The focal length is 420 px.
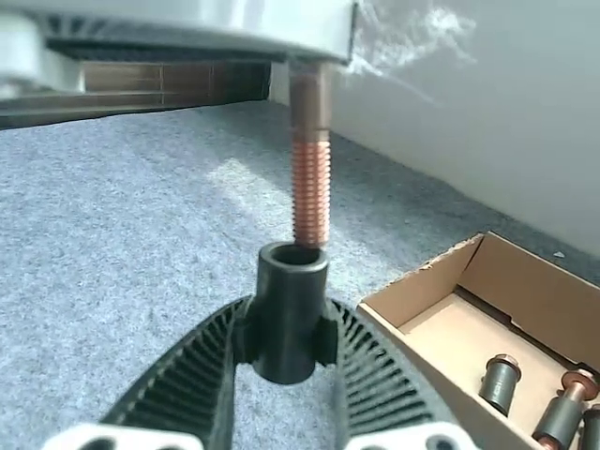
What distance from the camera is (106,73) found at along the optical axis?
2.074ft

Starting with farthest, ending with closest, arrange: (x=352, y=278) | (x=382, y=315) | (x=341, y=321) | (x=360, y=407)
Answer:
(x=352, y=278) > (x=382, y=315) > (x=341, y=321) > (x=360, y=407)

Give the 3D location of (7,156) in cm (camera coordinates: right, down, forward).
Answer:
(-34.0, -7.7, 47.3)

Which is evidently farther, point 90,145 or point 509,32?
point 90,145

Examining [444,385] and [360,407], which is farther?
[444,385]

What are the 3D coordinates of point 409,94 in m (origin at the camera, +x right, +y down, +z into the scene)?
(0.127, -0.170, 0.548)

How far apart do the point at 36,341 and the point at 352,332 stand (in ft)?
0.805

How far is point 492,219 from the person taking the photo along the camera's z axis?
47.1 centimetres

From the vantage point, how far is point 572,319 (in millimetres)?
294

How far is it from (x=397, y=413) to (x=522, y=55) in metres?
0.457

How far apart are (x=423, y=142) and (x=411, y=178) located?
0.050 meters

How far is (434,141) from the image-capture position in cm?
53.8

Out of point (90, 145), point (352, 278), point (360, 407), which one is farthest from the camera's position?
point (90, 145)

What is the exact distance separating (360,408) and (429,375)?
0.498 feet

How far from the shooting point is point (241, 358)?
10.8cm

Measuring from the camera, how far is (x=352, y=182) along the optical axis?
1.698ft

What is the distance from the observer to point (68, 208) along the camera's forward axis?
15.61 inches

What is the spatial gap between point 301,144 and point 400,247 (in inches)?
12.21

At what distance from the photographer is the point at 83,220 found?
384mm

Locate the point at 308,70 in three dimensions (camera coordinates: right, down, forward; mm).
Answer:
(-1, -38, 105)

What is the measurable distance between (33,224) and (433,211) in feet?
1.293

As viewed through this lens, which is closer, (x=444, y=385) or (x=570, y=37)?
(x=444, y=385)

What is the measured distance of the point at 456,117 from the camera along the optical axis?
0.508 metres
